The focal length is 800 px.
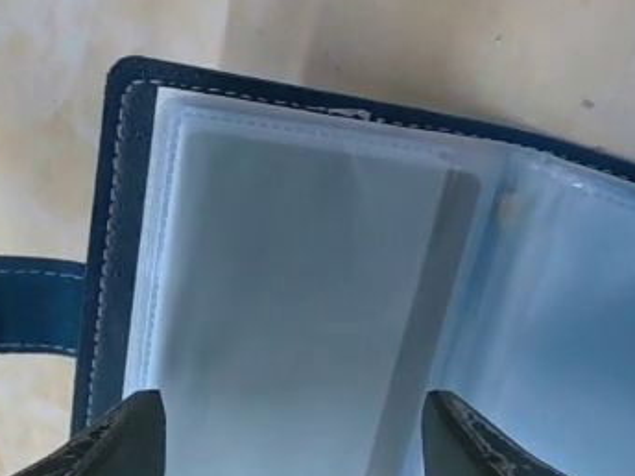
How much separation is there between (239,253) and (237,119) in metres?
0.02

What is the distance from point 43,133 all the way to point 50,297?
10.0 centimetres

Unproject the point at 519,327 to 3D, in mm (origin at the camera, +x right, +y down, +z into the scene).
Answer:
(39, 17, 154)

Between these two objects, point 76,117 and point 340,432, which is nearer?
point 340,432

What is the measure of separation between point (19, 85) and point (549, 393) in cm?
17.4

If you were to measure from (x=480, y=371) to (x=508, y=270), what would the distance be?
22 mm

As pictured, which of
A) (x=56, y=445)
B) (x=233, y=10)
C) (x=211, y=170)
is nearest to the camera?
(x=211, y=170)

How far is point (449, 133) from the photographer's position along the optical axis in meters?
0.14

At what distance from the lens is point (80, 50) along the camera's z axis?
22.0cm

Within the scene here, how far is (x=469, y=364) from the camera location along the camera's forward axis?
0.16 m

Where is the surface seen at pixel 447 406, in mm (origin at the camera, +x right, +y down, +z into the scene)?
(22, 28, 131)

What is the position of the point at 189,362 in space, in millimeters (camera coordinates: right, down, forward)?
(-24, 24, 149)

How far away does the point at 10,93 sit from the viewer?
239 mm

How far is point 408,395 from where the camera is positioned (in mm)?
156

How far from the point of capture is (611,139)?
0.479ft

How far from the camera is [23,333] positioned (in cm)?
14.9

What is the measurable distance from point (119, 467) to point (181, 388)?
4.3 centimetres

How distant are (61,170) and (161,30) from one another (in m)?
0.06

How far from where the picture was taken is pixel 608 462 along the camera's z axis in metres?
0.15

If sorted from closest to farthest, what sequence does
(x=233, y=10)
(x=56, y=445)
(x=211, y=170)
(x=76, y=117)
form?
(x=211, y=170)
(x=233, y=10)
(x=76, y=117)
(x=56, y=445)

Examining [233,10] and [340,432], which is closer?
[340,432]

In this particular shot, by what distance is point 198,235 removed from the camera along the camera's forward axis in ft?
0.47

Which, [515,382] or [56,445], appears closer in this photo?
[515,382]
